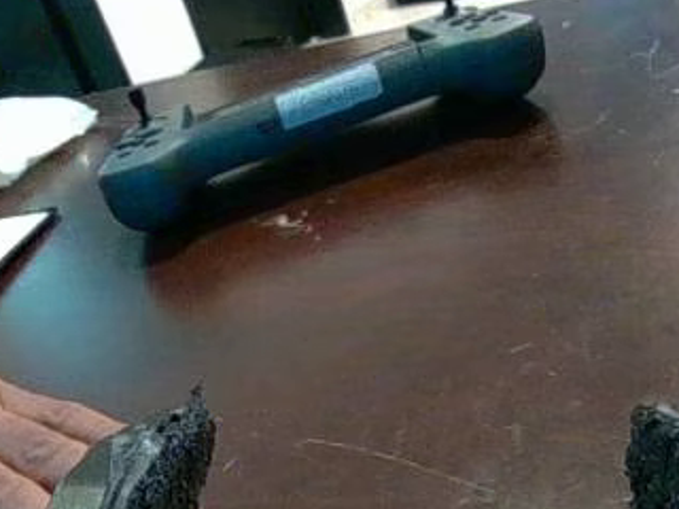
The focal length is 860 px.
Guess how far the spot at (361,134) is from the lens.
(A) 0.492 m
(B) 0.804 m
A

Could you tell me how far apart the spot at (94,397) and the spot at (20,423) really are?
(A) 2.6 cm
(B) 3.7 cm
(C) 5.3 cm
C

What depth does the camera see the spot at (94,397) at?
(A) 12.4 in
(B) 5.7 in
A

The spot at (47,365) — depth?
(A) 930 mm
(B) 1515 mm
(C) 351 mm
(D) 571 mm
C

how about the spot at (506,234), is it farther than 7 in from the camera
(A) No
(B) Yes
B

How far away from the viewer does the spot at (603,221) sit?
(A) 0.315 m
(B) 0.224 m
A

